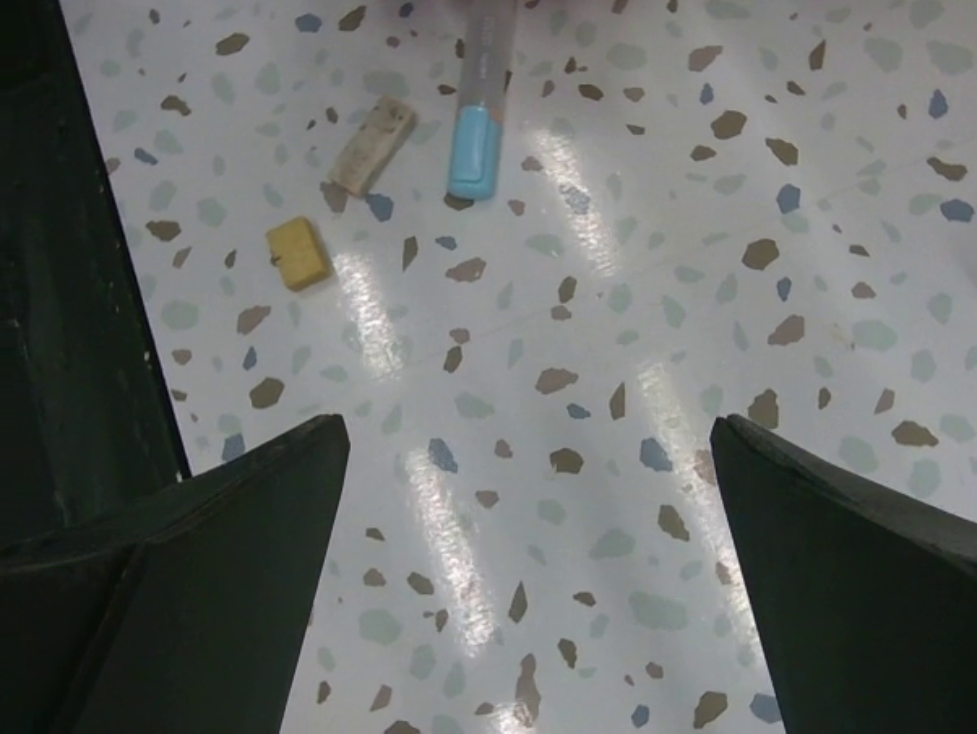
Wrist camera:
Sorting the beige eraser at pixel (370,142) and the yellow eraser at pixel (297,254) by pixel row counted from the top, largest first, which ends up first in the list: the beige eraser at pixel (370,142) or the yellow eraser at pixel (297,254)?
The yellow eraser.

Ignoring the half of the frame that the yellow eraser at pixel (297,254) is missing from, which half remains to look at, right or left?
Left.

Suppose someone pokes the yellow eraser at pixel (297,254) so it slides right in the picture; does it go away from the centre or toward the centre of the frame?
Toward the centre.

